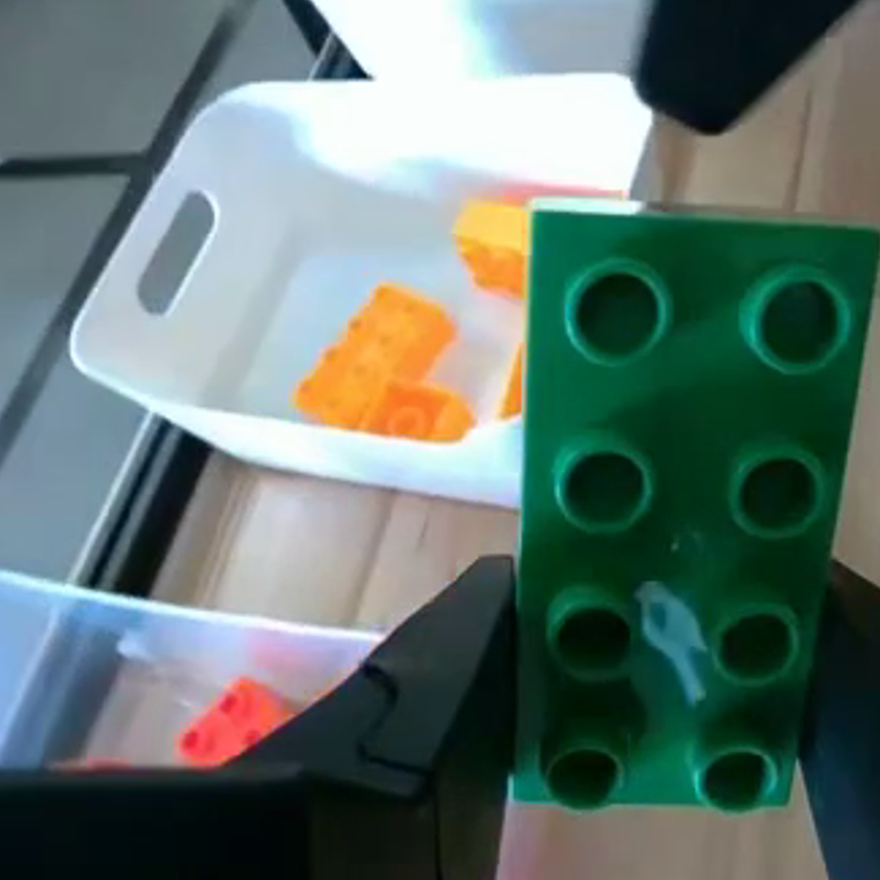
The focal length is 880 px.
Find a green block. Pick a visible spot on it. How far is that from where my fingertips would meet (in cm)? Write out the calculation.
Where the fingertips would meet: pixel (652, 602), depth ≈ 11.0 cm
Green block: pixel (702, 308), depth ≈ 7.9 cm
Forward = object depth - fingertip depth = 7.9 - 11.0 = -3.1 cm
Right of the fingertips ≈ 0.2 cm
Down from the fingertips ≈ -3.2 cm
Straight-line distance = sqrt(forward^2 + right^2 + down^2) = sqrt((-3.1)^2 + 0.2^2 + (-3.2)^2) = 4.5 cm
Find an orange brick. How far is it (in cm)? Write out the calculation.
Position in the image: (422, 411)
Opposite edges: (375, 406), (472, 417)
Span in the image = sqrt((472 - 375)^2 + (417 - 406)^2) = 98 px
Physical span ≈ 3.7 cm
Depth = focal length * physical span / span in the image = 880 * 3.7 / 98 = 33.2 cm
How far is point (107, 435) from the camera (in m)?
1.80
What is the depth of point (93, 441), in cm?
180.8
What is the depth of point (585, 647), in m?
0.09
